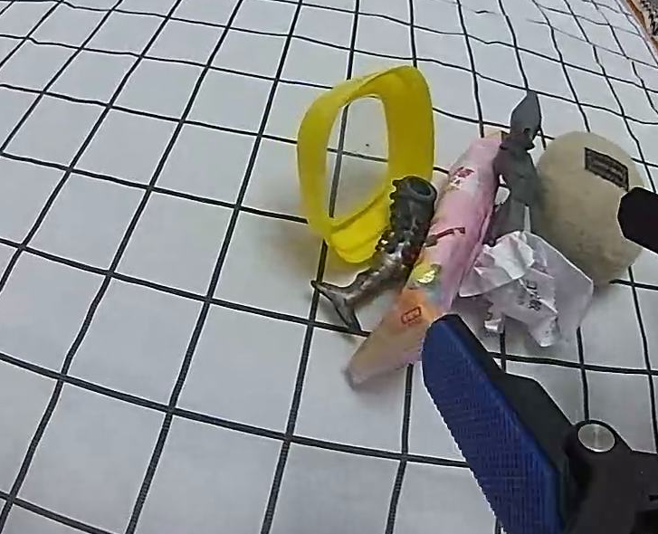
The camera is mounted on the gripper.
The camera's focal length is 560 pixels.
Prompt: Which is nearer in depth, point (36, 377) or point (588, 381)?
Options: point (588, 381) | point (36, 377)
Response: point (36, 377)

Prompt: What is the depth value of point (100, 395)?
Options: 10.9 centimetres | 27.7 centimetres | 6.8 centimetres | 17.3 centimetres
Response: 17.3 centimetres

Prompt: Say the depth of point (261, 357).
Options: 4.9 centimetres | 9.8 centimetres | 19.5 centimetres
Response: 19.5 centimetres

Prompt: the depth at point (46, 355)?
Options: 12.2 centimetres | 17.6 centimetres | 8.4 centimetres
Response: 17.6 centimetres

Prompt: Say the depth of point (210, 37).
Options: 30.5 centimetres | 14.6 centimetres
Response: 30.5 centimetres

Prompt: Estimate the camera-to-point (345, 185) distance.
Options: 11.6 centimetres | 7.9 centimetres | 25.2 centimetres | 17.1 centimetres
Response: 25.2 centimetres

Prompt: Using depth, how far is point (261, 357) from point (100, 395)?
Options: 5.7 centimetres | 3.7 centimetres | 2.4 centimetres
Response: 5.7 centimetres

